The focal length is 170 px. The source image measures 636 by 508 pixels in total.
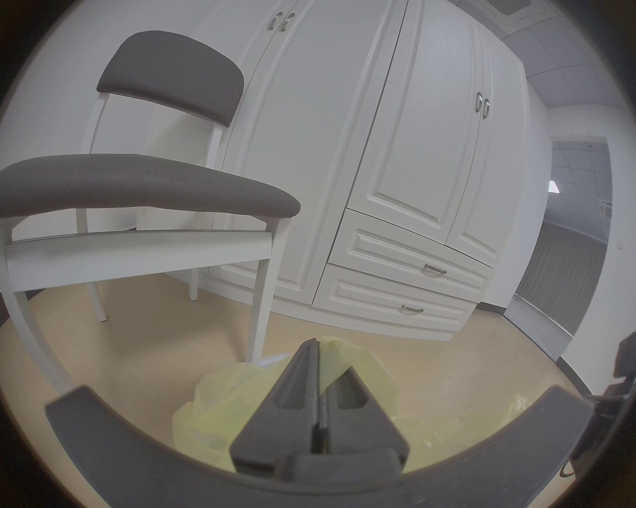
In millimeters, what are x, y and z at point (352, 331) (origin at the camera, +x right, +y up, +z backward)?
(142, -312, -658)

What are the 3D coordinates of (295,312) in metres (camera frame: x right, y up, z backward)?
(-0.082, -0.220, -0.629)

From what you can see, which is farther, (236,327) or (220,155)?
(236,327)

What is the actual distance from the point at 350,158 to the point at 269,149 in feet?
0.780

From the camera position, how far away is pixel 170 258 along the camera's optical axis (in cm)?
13.0

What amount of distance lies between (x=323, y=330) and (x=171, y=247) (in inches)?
23.53

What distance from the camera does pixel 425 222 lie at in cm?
51.4

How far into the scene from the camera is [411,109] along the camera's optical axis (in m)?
0.394

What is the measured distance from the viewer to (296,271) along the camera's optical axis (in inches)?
22.29

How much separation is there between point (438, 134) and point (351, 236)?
1.504 feet

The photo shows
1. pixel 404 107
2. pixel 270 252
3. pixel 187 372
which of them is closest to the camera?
pixel 270 252

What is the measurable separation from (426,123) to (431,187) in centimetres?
21.4

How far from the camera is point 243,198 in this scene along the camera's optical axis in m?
0.152

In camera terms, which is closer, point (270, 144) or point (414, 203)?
point (270, 144)

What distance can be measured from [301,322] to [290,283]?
0.551 feet

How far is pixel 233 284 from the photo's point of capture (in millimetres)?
589

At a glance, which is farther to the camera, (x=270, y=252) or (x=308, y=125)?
(x=308, y=125)

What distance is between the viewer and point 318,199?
19.35 inches

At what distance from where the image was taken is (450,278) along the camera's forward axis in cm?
57.6

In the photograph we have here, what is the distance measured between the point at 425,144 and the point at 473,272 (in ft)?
1.816

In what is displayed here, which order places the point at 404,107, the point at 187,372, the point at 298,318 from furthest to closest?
1. the point at 298,318
2. the point at 404,107
3. the point at 187,372

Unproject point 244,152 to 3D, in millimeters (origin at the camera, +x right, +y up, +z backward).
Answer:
(-217, 305, -440)

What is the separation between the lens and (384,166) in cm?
45.9
